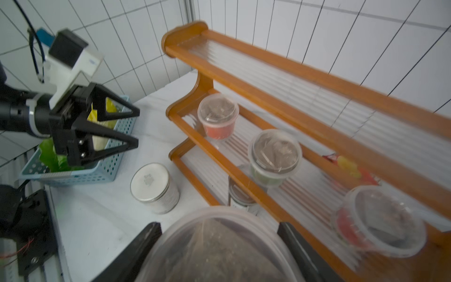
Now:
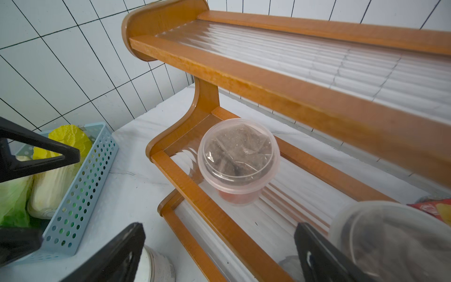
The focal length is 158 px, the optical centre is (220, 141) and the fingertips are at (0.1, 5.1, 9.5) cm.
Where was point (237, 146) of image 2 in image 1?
[218, 107]
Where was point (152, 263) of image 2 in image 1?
[169, 176]
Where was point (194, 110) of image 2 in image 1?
[196, 88]
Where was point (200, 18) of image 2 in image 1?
[203, 34]
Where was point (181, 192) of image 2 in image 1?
[187, 135]
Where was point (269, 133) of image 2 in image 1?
[234, 102]
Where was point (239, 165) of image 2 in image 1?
[218, 115]
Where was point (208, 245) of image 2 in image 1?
[202, 178]
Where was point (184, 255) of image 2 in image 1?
[186, 183]
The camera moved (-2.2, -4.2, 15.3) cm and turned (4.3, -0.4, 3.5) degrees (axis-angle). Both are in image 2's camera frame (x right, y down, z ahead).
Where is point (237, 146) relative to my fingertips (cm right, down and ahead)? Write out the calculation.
In image 1: (218, 107)
Lens distortion: small, but non-square pixels can throw off triangulation
Depth by eye ≈ 15.2 cm
Right of the camera = (x - centre x) * depth / focal length = (237 - 220) * 15.2 / 158 = 1.6 cm
Down from the camera = (y - centre y) * depth / focal length = (146 - 141) * 15.2 / 158 = 0.5 cm
From the fingertips = (right, down, depth) - fingertips = (1.6, 0.5, 15.2) - (0.1, 5.1, 9.5) = (1.5, -4.6, 5.7) cm
Between the fingers? no
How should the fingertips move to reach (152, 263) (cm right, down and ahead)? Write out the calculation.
In image 1: (169, 176)
Lens distortion: small
Corrected for the turn = (169, 176) rotated by (-4.3, 0.4, -3.5) degrees = (172, 192)
Parallax in y = 192 - 263 = -71 px
Pixels from centre = 192 - 141 = 51 px
Depth = (focal length * move down - pixels from centre * move ahead) / parallax = (158 * (-4.2) - 51 * 15.3) / (-71) = (-663.6 - 780.3) / (-71) = -1443.9 / (-71) = 20.3 cm
Right of the camera ≈ -8.7 cm
Down from the camera ≈ 14.6 cm
From the fingertips = (right, down, depth) - fingertips = (-8.7, 14.6, 20.3) - (0.1, 5.1, 9.5) = (-8.8, 9.5, 10.8) cm
Between the fingers? no
